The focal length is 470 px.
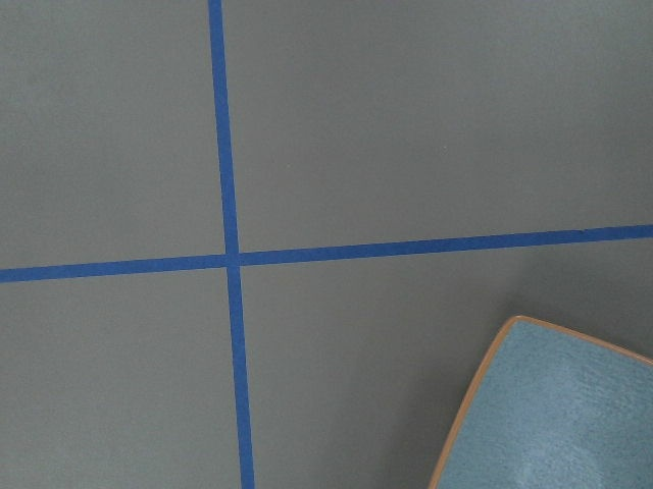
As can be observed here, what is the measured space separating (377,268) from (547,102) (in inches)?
7.23

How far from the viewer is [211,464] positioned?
0.362 meters

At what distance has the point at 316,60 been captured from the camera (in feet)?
1.187

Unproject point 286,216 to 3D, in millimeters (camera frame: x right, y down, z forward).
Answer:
(-31, -23, 362)

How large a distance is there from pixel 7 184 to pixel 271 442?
28.1 centimetres

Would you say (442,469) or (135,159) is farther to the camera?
(135,159)

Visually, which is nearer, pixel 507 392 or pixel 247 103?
pixel 507 392

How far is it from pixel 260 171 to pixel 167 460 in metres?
0.232

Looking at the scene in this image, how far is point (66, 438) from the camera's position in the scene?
360 mm

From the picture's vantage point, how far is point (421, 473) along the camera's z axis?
1.193 ft

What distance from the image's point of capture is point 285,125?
36.2 cm

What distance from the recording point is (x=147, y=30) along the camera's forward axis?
36.0 cm

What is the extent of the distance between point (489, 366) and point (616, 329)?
5.35 inches

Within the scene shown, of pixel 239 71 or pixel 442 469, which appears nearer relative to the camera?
pixel 442 469

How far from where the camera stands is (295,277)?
0.362 m

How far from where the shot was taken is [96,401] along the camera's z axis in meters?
0.360

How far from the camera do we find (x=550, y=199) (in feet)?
1.197

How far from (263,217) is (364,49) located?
0.150 metres

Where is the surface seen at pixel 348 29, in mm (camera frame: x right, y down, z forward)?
(17, -167, 362)

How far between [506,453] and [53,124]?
403 mm

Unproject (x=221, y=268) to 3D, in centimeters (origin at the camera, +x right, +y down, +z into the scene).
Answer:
(-8.0, 1.7, 36.2)
